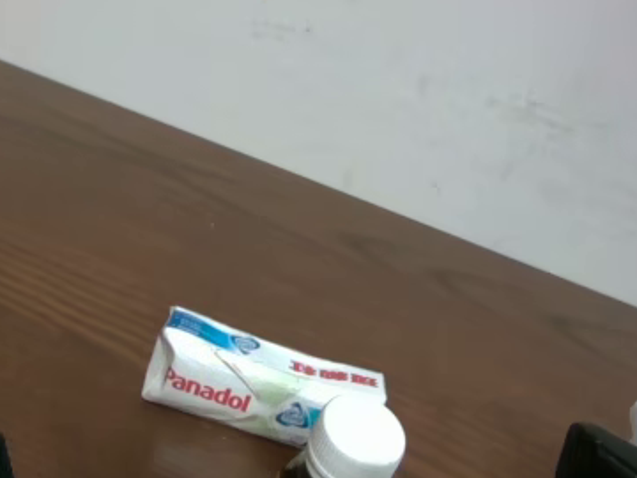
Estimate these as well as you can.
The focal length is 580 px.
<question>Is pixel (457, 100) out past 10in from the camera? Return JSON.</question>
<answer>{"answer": true}</answer>
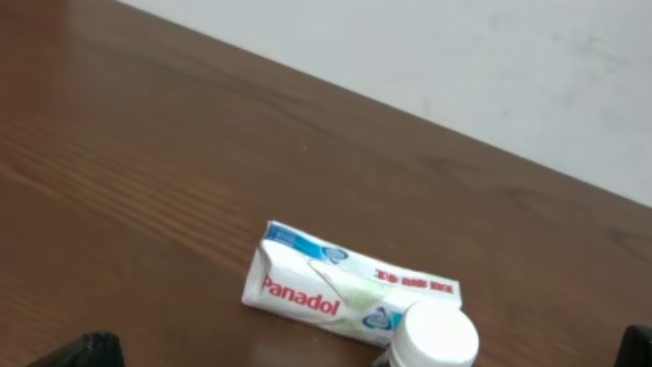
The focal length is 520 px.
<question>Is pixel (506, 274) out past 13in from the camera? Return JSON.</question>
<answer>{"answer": true}</answer>
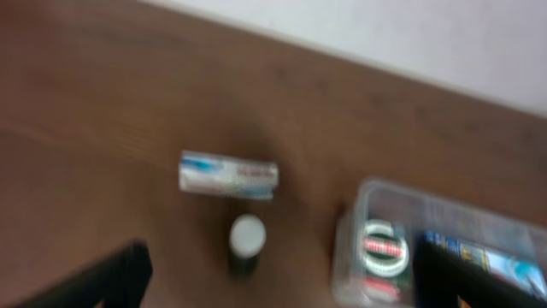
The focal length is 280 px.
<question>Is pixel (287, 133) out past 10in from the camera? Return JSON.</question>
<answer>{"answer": true}</answer>
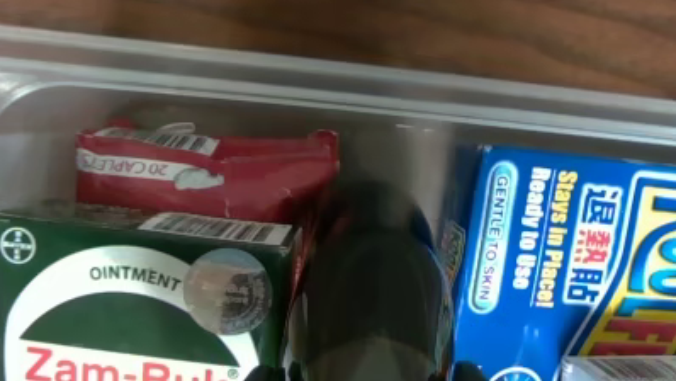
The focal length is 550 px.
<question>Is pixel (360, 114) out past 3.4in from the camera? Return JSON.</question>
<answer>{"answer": true}</answer>
